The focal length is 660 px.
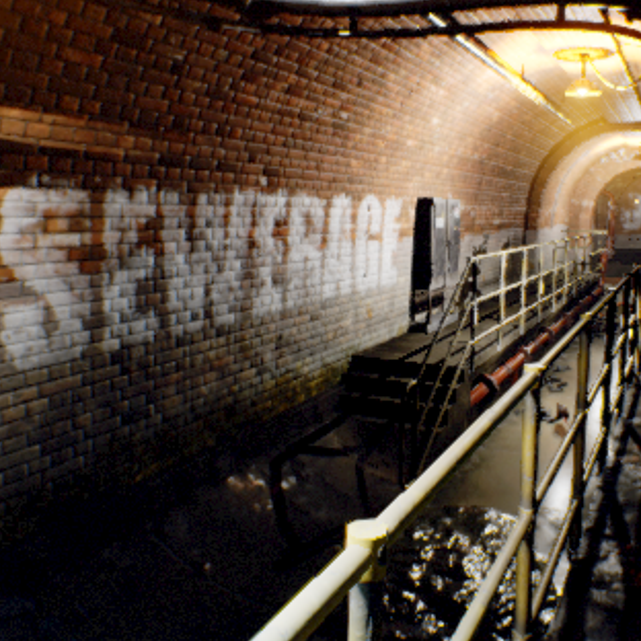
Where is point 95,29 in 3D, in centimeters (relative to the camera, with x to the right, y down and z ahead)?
(-128, -172, 402)

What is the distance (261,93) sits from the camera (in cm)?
548

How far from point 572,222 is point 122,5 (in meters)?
19.7

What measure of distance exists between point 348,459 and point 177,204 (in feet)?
10.0

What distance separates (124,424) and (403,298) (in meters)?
4.97

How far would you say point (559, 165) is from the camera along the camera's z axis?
52.4ft

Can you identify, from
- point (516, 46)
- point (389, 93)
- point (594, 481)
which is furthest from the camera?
point (516, 46)

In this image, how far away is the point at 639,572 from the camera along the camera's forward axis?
313cm

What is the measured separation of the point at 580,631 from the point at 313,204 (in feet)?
16.1

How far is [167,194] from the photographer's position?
199 inches

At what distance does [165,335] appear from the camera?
527 centimetres

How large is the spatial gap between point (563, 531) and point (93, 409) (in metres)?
3.19

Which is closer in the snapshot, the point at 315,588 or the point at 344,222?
the point at 315,588

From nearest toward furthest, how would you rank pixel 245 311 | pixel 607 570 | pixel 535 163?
pixel 607 570
pixel 245 311
pixel 535 163

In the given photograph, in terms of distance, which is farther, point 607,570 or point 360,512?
point 360,512

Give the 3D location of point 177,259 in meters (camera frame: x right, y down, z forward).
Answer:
(-1.04, -0.49, 5.27)

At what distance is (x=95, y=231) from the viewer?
4.57 metres

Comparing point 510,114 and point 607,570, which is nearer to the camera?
point 607,570

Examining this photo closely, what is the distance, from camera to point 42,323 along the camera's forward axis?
14.3 feet

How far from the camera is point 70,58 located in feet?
13.2

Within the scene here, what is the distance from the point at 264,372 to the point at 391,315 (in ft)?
9.48

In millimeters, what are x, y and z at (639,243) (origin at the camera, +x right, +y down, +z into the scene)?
(17020, -4127, 32450)

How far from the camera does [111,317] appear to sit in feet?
15.8
